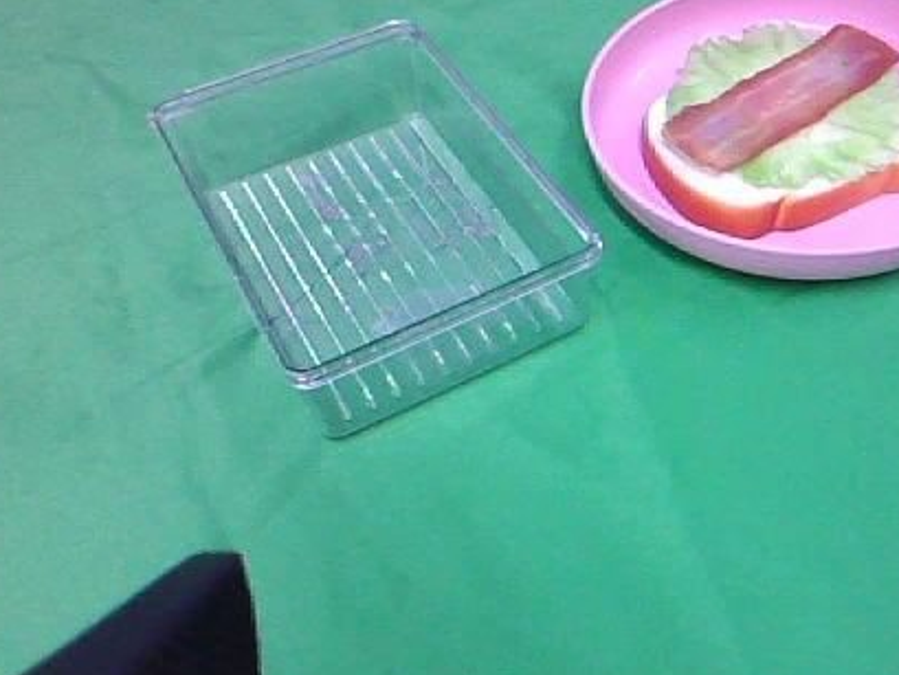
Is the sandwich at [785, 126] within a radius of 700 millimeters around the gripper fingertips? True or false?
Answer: True
